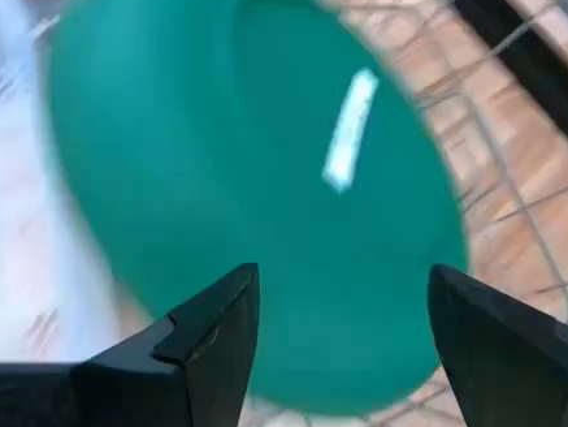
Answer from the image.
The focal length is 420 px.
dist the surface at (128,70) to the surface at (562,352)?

14.7cm

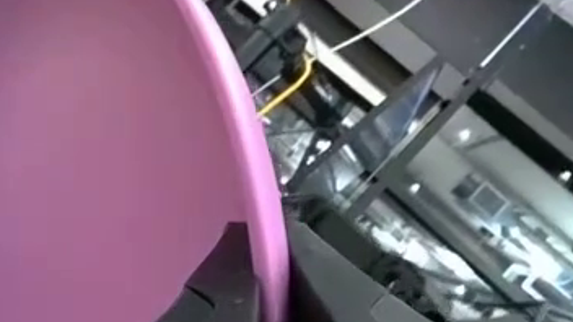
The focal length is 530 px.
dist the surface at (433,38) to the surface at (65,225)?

357.7cm

